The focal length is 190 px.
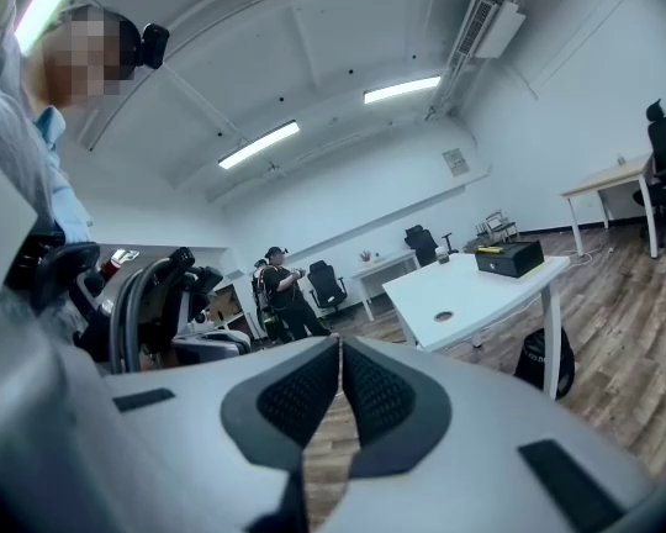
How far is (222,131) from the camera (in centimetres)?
210.2

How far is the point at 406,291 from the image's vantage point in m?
0.954

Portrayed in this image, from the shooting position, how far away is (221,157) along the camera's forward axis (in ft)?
7.767

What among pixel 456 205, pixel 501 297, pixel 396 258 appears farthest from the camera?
pixel 456 205

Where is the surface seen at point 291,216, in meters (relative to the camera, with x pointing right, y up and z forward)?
(-0.819, 0.972, 3.519)

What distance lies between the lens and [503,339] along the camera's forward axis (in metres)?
1.085

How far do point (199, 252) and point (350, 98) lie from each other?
12.891 feet

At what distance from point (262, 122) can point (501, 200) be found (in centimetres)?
476.7

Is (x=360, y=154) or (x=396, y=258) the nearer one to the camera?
(x=396, y=258)

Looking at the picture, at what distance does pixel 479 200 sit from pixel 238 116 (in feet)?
14.907

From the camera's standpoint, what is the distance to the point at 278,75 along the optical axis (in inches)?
62.70

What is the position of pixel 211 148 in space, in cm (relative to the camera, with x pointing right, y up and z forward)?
(-196.2, 180.9, 230.5)

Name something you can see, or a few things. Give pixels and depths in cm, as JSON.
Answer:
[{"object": "box", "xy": [508, 257], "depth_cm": 47.8}]

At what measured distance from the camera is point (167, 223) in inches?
89.86

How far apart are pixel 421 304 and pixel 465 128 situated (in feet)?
14.794

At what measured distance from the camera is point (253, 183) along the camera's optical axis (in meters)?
3.327

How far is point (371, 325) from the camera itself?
2.665m

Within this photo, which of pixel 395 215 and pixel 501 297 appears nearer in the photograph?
pixel 501 297
